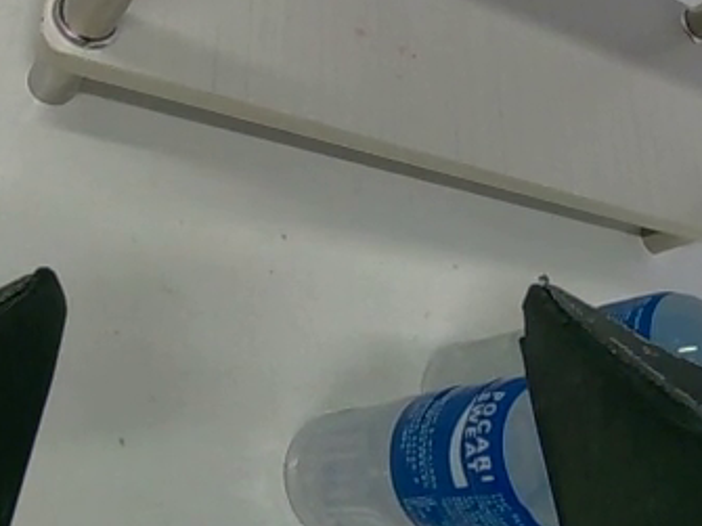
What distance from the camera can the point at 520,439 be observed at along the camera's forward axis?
0.301 m

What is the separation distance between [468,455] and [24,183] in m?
0.244

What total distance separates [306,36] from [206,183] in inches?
3.80

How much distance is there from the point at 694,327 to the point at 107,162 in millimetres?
291

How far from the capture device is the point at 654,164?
22.16 inches

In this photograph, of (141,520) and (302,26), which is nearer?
(141,520)

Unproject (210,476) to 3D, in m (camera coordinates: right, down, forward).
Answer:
(-0.069, 0.104, 0.408)

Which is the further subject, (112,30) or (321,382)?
(321,382)

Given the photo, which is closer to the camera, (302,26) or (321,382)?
(302,26)

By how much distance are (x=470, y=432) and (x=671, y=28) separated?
0.439 meters

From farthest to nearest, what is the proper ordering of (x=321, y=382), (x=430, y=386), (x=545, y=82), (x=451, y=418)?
1. (x=545, y=82)
2. (x=430, y=386)
3. (x=321, y=382)
4. (x=451, y=418)

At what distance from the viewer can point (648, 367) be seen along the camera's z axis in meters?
0.103

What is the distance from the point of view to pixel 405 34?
46.6 centimetres

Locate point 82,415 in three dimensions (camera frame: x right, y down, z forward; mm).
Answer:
(-124, 71, 381)

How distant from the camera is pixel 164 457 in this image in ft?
1.305

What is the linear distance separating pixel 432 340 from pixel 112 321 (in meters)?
0.197

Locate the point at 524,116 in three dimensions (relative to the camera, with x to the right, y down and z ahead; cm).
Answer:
(10.7, -9.0, 50.3)

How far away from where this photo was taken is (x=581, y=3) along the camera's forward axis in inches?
22.36

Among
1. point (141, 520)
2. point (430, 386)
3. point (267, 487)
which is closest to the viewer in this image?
point (141, 520)

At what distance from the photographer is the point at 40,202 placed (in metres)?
0.394

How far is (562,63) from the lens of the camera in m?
0.538

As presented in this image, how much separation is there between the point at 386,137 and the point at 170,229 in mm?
124

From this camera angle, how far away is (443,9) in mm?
488
